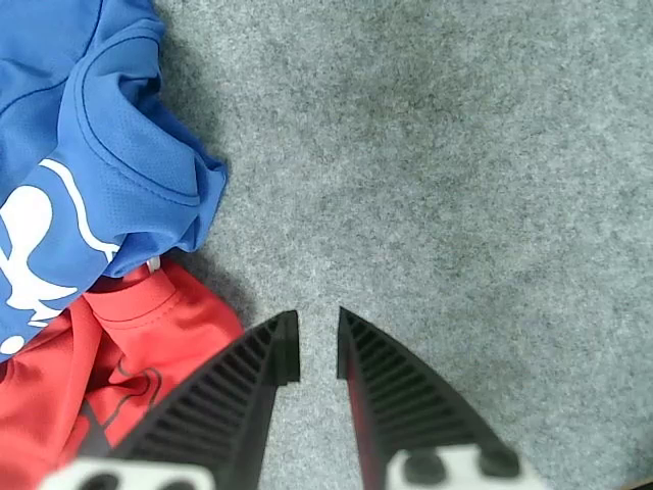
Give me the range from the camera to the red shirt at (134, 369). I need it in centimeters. 23.6
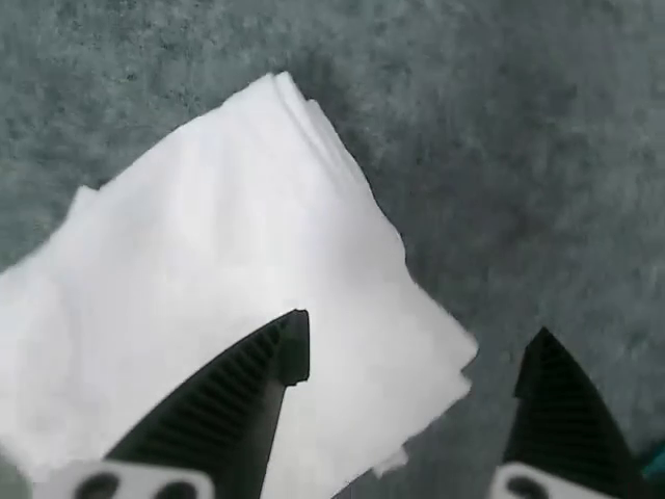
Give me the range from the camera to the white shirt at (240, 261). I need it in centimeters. 19.3
